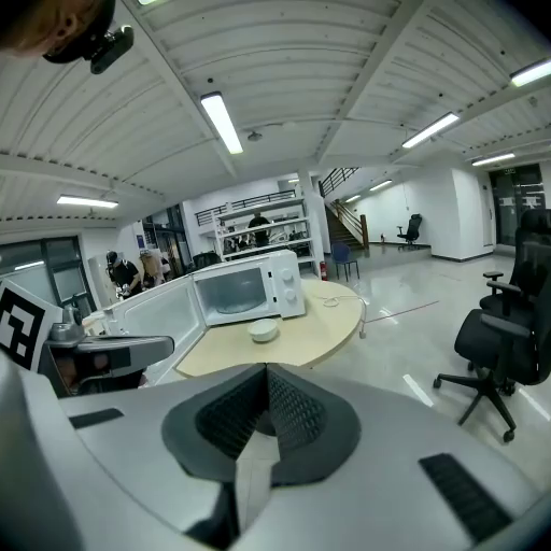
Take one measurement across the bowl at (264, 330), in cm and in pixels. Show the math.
Real size ≈ 10.0 cm
Edges: (248, 330), (278, 330)
Size in the image = 278 - 248 = 30 px
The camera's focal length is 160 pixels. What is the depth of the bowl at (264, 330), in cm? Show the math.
Depth = focal length · real size / size in the image = 160 · 10.0 / 30 = 53.3 cm
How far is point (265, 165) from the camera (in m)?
3.273
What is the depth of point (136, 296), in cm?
37.4
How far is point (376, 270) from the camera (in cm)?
350.1
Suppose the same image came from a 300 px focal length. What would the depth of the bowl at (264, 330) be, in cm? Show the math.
Depth = focal length · real size / size in the image = 300 · 10.0 / 30 = 100.0 cm
